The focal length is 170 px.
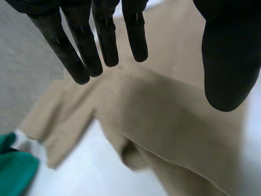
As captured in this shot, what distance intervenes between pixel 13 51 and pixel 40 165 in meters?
0.470

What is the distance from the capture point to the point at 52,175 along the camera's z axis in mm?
331

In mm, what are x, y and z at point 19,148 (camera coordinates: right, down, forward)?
(-324, 146, 506)

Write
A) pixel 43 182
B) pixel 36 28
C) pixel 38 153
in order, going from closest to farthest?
pixel 43 182 → pixel 38 153 → pixel 36 28

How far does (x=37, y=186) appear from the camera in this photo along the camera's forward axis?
1.106 ft

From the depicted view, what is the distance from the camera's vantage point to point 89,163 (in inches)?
11.44

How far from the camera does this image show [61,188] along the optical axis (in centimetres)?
29.7

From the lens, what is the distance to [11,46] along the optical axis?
0.632m

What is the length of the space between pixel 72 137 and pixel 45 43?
503 millimetres

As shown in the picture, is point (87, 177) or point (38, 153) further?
point (38, 153)

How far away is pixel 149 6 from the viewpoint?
0.572 meters

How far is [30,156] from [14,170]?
39 millimetres

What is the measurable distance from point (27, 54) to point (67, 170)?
53.5cm

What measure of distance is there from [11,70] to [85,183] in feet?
1.880

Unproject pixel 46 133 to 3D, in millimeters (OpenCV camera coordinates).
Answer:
(-204, 86, 425)

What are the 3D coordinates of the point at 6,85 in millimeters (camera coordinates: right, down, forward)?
(-454, -44, 644)

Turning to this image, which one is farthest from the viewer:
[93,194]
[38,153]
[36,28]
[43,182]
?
[36,28]

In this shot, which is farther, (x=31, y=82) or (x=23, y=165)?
(x=31, y=82)

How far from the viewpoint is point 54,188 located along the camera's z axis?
1.008 ft

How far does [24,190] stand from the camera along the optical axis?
351mm

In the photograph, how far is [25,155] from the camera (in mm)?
386

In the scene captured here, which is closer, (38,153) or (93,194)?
(93,194)

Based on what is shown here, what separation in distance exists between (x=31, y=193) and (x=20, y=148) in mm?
214
